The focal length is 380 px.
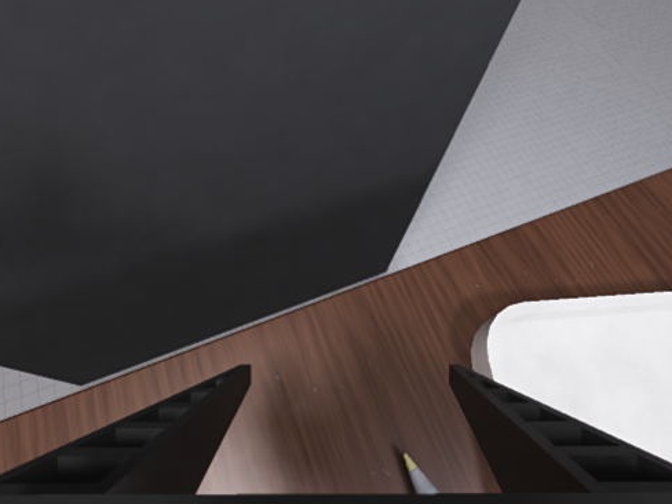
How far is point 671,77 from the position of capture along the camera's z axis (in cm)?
192.5

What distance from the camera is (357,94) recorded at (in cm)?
52.4

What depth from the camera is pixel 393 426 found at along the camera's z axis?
0.242 m

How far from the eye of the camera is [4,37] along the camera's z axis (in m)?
0.321

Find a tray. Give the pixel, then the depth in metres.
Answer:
(669, 380), 0.263 metres

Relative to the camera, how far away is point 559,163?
1598mm

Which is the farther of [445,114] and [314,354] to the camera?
[445,114]

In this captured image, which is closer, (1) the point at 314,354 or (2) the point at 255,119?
(1) the point at 314,354

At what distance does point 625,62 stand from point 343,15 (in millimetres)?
2307

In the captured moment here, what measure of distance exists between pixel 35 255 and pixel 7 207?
115 mm

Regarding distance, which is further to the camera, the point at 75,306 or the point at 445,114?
the point at 75,306

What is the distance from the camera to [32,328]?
0.736 meters

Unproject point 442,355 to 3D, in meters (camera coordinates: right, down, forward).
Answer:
(0.074, 0.072, 0.263)

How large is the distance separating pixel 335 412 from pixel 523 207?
147.3 centimetres

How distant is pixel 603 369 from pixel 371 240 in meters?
0.761

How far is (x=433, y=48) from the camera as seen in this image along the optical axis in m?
0.502

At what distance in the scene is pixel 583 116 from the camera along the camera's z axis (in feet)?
5.703

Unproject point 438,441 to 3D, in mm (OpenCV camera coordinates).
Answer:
(65, 118, 240)
